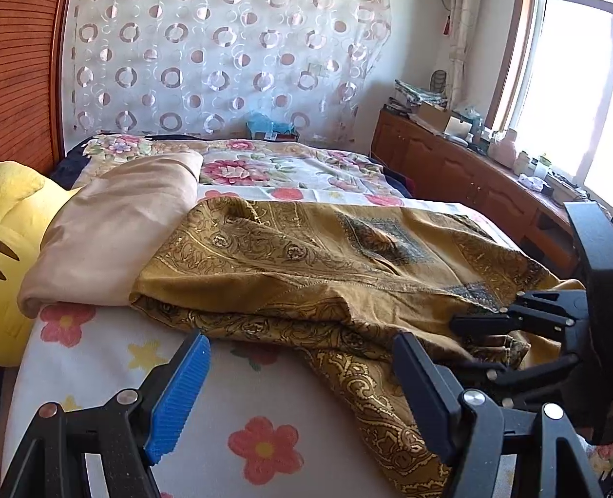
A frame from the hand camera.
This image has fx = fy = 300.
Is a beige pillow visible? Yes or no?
Yes.
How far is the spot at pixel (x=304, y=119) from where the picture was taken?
Close to 206cm.
